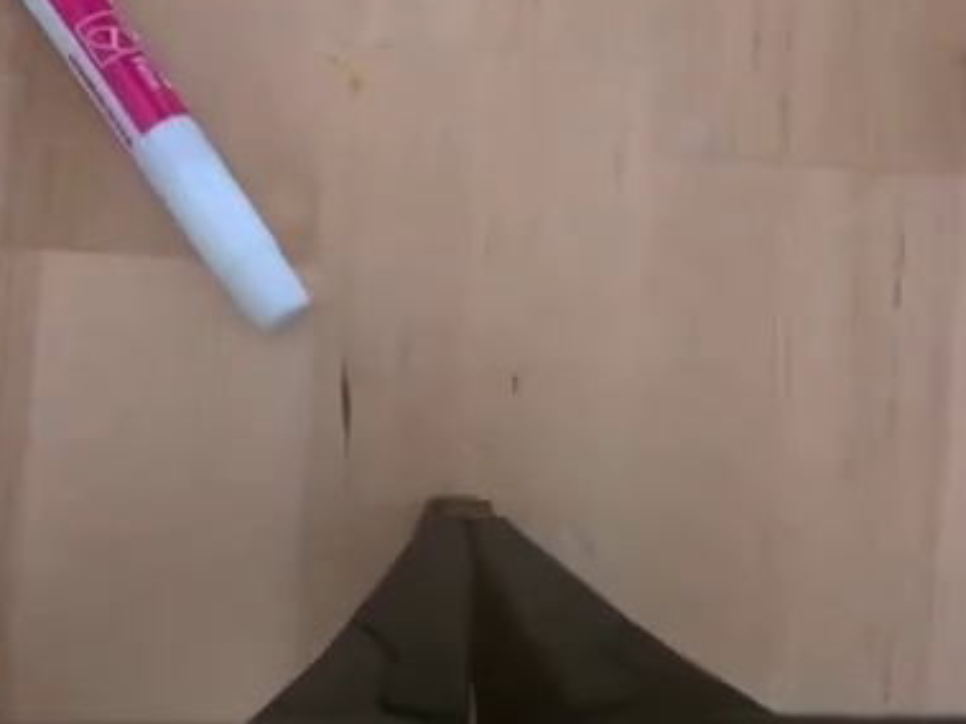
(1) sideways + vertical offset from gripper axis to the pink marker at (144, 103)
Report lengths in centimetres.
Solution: Left by 4.3 cm / up by 5.6 cm.
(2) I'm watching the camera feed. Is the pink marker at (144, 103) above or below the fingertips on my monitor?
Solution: Above.
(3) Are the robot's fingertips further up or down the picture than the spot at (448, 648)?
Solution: Up.
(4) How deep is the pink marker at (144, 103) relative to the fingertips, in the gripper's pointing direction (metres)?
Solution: 0.019 m.
